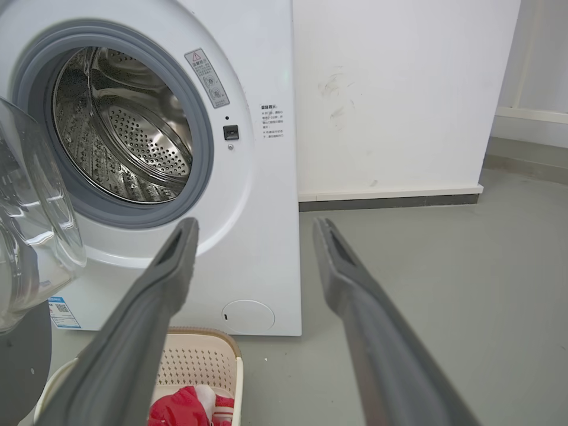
Seen from the camera, the point at (240,232) lies at a depth of 506 millimeters.
By my estimate, the point at (416,126) is 1002 millimeters from the camera.
The distance between the lens and the point at (132,360) is 61 millimeters.
Looking at the point at (184,348) and the point at (140,184), what sits nearer the lens is the point at (184,348).
The point at (281,310) has a depth from the camera of 605 millimeters.
As the crow flies, the point at (140,184) to the point at (281,310) is 496 millimeters.
The distance of the point at (184,348) from the point at (240,232) is about 249 millimeters.
Seen from the camera, the point at (362,56) lies at a depth of 894 millimeters.
